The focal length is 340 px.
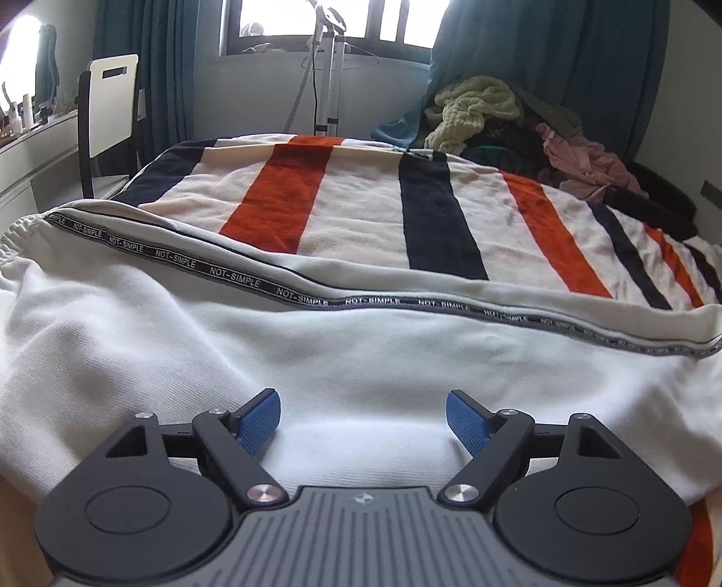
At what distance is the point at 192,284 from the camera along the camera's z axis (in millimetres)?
238

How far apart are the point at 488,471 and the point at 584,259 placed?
507 mm

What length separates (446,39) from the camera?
1156 millimetres

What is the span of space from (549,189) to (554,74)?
131.3cm

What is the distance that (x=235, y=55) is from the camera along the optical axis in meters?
1.232

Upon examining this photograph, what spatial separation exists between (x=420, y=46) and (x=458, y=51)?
0.250 meters

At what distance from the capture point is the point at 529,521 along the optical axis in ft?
0.164

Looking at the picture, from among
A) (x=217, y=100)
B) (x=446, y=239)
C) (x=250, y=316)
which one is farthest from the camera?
(x=217, y=100)

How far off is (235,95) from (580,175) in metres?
1.678

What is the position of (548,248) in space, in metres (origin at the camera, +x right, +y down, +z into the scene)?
(0.274, -0.102, 0.448)

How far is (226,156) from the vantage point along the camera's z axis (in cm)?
48.8

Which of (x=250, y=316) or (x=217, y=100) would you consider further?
(x=217, y=100)

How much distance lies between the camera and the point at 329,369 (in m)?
0.208

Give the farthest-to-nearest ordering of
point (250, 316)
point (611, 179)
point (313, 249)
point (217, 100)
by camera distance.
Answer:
point (217, 100)
point (611, 179)
point (313, 249)
point (250, 316)

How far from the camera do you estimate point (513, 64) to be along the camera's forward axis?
1226 millimetres

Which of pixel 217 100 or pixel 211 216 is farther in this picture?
pixel 217 100

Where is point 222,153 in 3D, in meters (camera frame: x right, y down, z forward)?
(-0.241, -0.274, 0.486)

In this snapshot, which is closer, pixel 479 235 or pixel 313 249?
pixel 313 249

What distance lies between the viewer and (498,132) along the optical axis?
116.4 centimetres

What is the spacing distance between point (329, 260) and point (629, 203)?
137.9cm

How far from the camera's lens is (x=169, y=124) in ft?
4.251

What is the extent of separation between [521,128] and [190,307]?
1491mm

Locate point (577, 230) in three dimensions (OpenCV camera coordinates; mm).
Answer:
(393, -160, 525)
